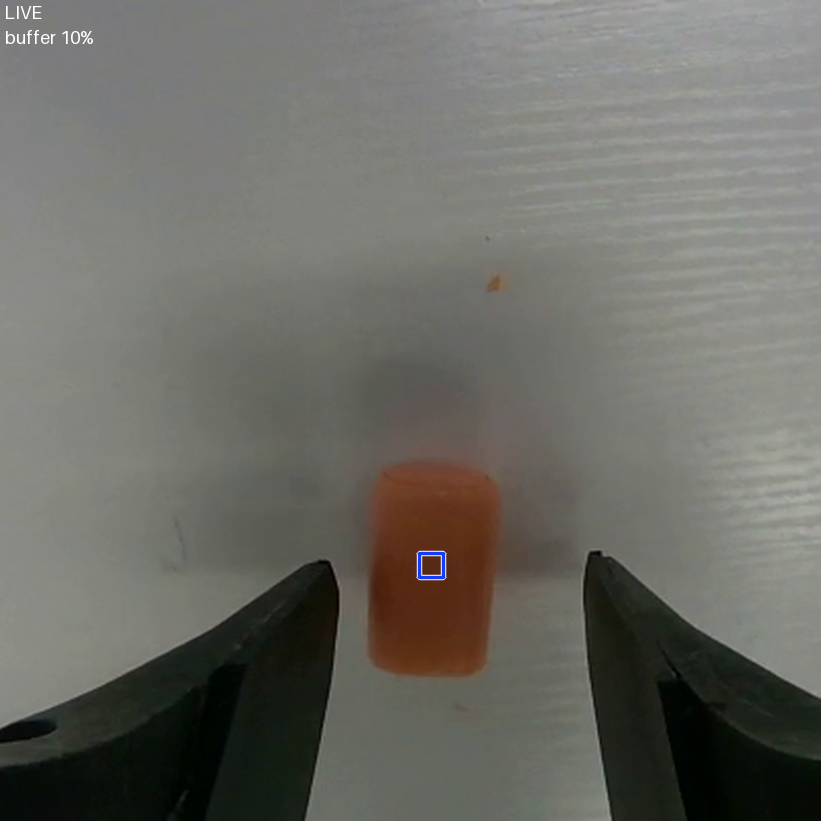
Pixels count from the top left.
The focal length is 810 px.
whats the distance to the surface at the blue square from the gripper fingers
around 0.6 cm
